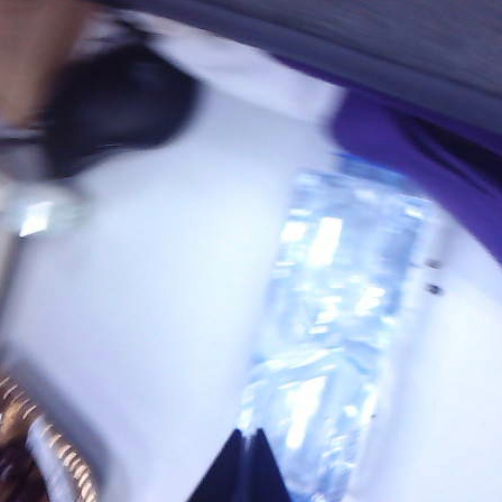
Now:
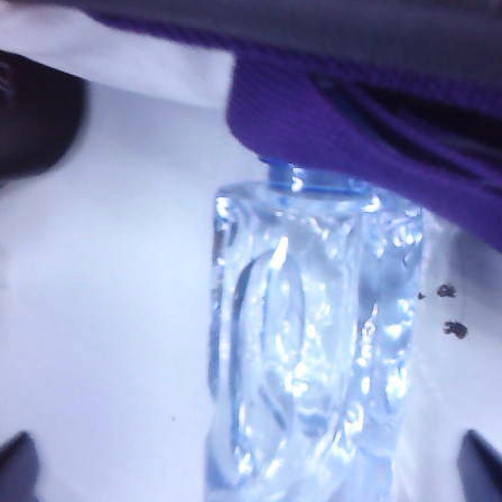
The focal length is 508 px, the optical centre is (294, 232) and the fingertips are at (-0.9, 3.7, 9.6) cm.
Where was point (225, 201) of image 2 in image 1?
[309, 176]
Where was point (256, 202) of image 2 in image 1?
[333, 180]
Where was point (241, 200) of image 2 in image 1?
[319, 176]
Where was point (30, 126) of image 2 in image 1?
[158, 111]
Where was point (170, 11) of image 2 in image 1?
[332, 66]
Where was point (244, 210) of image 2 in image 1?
[324, 184]
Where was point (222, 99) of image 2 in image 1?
[315, 116]
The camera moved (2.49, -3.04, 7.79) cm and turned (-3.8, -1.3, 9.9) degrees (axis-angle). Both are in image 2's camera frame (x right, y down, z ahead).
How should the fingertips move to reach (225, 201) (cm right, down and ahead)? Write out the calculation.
Match in image 1: (309, 176)
Lens distortion: small
With the camera's turn undone = (309, 176) rotated by (3.8, 1.3, -9.9) degrees = (308, 139)
Disparity in x = 308 - 225 = 83 px
Pixels from centre = 308 - 294 = 14 px
Depth = (focal length · move right - pixels from centre · move ahead) / disparity = (508 · 2.49 - 14 · 7.79) / 83 = (1264.92 - 109.06) / 83 = 1155.86 / 83 = 13.9 cm
Right of the camera = (x - centre x) · depth / focal length = (225 - 294) · 13.9 / 508 = -1.9 cm
Down from the camera = (y - centre y) · depth / focal length = (201 - 232) · 13.9 / 508 = -0.8 cm
Offset = (right, down, depth) - fingertips = (-1.9, -0.8, 13.9) - (-0.9, 3.7, 9.6) = (-1.0, -4.5, 4.3) cm
Would closing now pinch that exact spot? no
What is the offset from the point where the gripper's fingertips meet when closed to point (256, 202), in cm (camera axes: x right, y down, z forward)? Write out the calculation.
Match in image 1: (333, 180)
Lens distortion: small
With the camera's turn undone = (333, 180) rotated by (3.8, 1.3, -9.9) degrees = (332, 139)
Disparity in x = 332 - 256 = 76 px
Pixels from centre = 332 - 294 = 38 px
Depth = (focal length · move right - pixels from centre · move ahead) / disparity = (508 · 2.49 - 38 · 7.79) / 76 = (1264.92 - 296.02) / 76 = 968.9 / 76 = 12.7 cm
Right of the camera = (x - centre x) · depth / focal length = (256 - 294) · 12.7 / 508 = -0.9 cm
Down from the camera = (y - centre y) · depth / focal length = (202 - 232) · 12.7 / 508 = -0.8 cm
Offset = (right, down, depth) - fingertips = (-0.9, -0.8, 12.7) - (-0.9, 3.7, 9.6) = (0.0, -4.5, 3.1) cm
Would closing now pinch that exact spot? no
